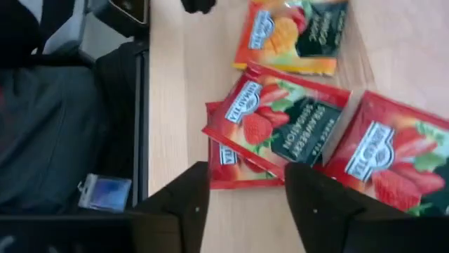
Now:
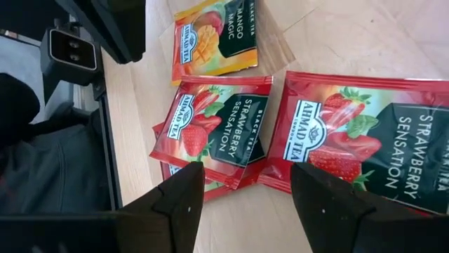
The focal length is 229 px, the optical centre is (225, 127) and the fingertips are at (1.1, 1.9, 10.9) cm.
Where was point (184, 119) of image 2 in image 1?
[247, 106]
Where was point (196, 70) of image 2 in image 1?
[264, 59]
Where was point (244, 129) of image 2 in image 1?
[312, 133]
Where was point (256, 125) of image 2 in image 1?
[325, 133]
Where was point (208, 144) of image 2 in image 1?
[270, 137]
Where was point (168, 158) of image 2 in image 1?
[221, 138]
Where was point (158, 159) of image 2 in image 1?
[211, 136]
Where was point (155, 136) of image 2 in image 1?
[207, 113]
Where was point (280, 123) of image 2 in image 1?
[348, 137]
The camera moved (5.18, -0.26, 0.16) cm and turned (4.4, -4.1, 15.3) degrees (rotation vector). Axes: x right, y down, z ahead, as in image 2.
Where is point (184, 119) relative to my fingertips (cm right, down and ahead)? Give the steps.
Match in image 1: (247, 106)
Lens distortion: small
With the camera's turn undone = (247, 106) rotated by (-4.4, 4.1, -15.3) degrees = (259, 116)
Disparity in x = 259 − 184 = 75 px
Pixels from centre = 259 − 225 = 34 px
Depth = (focal length × move right − pixels from centre × move ahead) / disparity = (229 × 5.18 − 34 × 0.16) / 75 = (1186.22 − 5.44) / 75 = 1180.78 / 75 = 15.7 cm
Right of the camera = (x − centre x) × depth / focal length = (184 − 225) × 15.7 / 229 = -2.8 cm
Down from the camera = (y − centre y) × depth / focal length = (119 − 127) × 15.7 / 229 = -0.5 cm
From the fingertips = (right, down, depth) − fingertips = (-2.8, -0.5, 15.7) − (1.1, 1.9, 10.9) = (-3.9, -2.4, 4.8) cm
Would closing now pinch that exact spot? no
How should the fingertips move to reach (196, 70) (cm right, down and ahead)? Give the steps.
Match in image 1: (264, 59)
Lens distortion: small
With the camera's turn undone = (264, 59) rotated by (-4.4, 4.1, -15.3) degrees = (263, 67)
Disparity in x = 263 − 196 = 67 px
Pixels from centre = 263 − 225 = 38 px
Depth = (focal length × move right − pixels from centre × move ahead) / disparity = (229 × 5.18 − 38 × 0.16) / 67 = (1186.22 − 6.08) / 67 = 1180.14 / 67 = 17.6 cm
Right of the camera = (x − centre x) × depth / focal length = (196 − 225) × 17.6 / 229 = -2.2 cm
Down from the camera = (y − centre y) × depth / focal length = (70 − 127) × 17.6 / 229 = -4.4 cm
From the fingertips = (right, down, depth) − fingertips = (-2.2, -4.4, 17.6) − (1.1, 1.9, 10.9) = (-3.3, -6.3, 6.7) cm
Would closing now pinch that exact spot? no
